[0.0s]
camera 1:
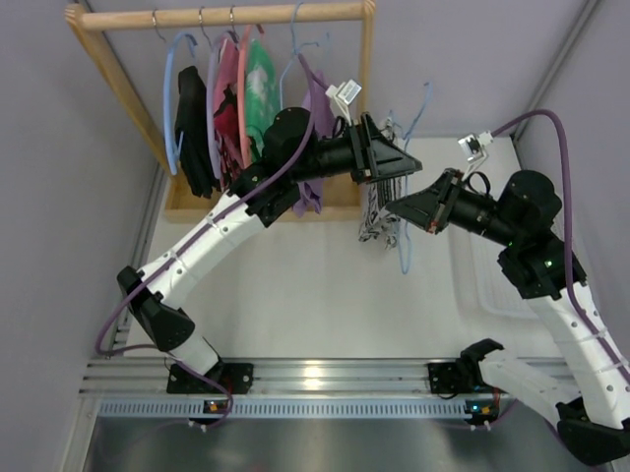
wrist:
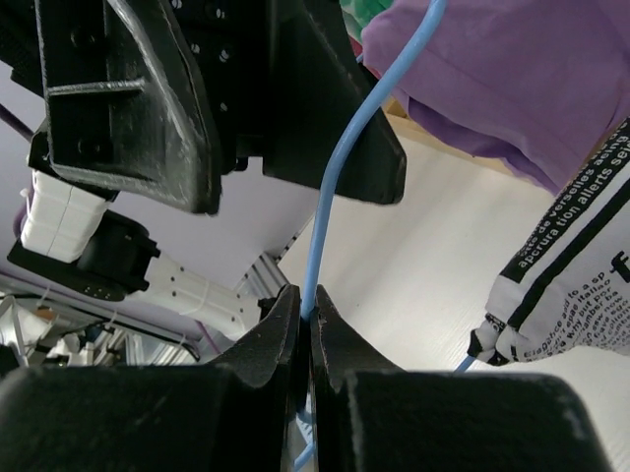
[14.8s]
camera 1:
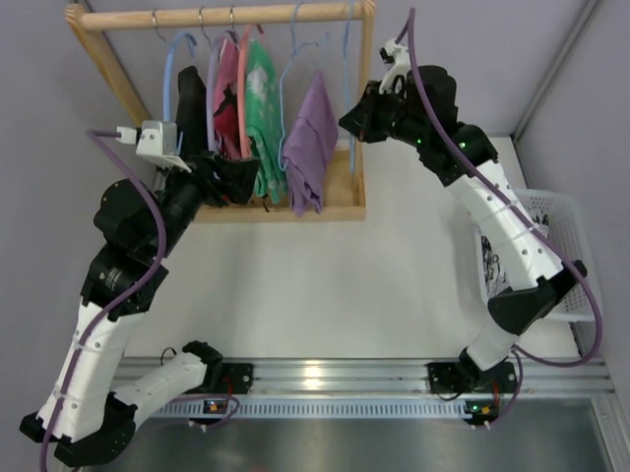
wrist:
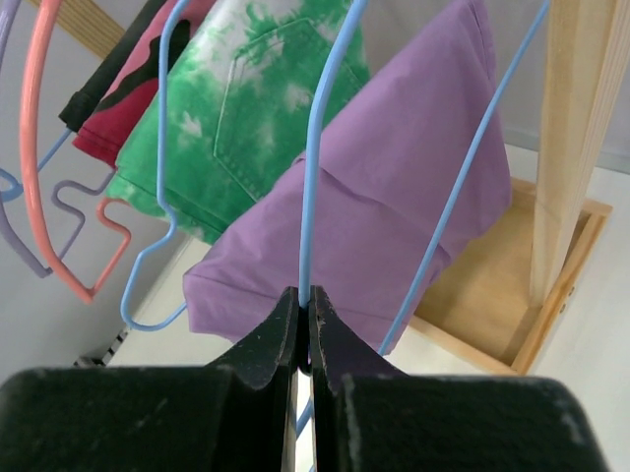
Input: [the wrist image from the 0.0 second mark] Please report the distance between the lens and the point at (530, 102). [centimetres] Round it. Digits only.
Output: 33
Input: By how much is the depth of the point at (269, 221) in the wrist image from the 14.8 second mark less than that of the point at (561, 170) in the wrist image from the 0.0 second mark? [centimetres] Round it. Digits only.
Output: 13
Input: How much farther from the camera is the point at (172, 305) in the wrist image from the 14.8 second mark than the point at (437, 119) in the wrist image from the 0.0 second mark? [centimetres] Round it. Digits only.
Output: 41
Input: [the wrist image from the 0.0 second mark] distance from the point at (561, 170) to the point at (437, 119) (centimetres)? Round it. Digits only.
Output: 16
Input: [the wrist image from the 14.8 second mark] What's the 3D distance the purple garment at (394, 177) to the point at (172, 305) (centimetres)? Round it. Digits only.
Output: 59
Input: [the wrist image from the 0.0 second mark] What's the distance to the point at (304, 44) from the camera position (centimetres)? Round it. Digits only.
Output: 12
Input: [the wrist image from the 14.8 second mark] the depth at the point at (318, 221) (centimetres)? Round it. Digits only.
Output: 26
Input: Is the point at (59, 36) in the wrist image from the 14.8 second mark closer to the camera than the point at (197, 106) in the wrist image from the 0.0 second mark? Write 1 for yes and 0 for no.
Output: 0
